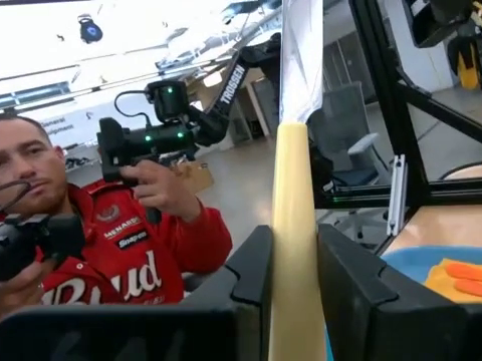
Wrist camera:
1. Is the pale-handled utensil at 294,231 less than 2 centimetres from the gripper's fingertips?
Yes.
